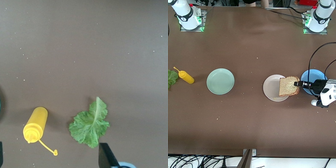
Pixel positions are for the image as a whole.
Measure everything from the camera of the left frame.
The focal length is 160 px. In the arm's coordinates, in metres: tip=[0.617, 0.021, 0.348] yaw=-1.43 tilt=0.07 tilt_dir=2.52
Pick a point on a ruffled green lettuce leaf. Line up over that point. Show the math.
Ruffled green lettuce leaf: at (90, 125)
Going straight down, the gripper lands at: (63, 87)
Gap right in the picture: about 0.081 m
Gap up in the picture: about -0.113 m
Picture right, in the arm's axes = (cos(yaw), sin(yaw)) = (cos(-1.43), sin(-1.43)) = (0.140, -0.990)
Picture up, in the arm's axes = (-sin(yaw), cos(yaw)) = (0.990, 0.140)
Move = gap right * picture right + gap up * picture up = 0.081 * (0.140, -0.990) + (-0.113) * (0.990, 0.140) = (-0.101, -0.096) m
Target = tip + move = (0.617, 0.021) + (-0.101, -0.096) = (0.516, -0.075) m
Distance to move = sqrt((-0.101)^2 + (-0.096)^2) = 0.139 m
Lined up before moving (within 0.02 m)? 0.139 >= 0.02, so no
